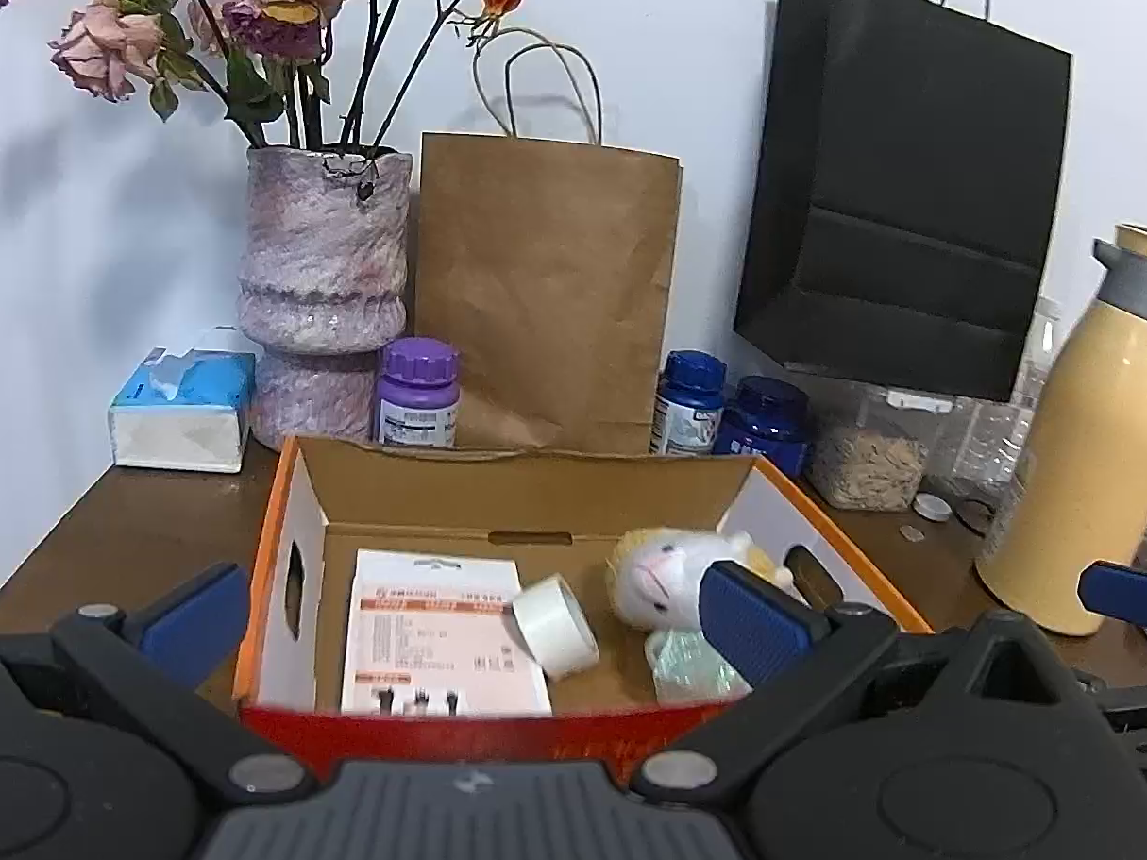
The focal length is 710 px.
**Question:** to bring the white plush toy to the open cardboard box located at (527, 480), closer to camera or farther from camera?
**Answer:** Farther

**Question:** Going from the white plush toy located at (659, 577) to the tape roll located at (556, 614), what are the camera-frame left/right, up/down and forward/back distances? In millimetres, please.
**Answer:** Left by 46mm, then down by 22mm, then forward by 17mm

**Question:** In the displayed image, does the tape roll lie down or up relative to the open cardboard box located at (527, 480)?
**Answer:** Down

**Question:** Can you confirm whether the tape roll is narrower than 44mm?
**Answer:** Yes

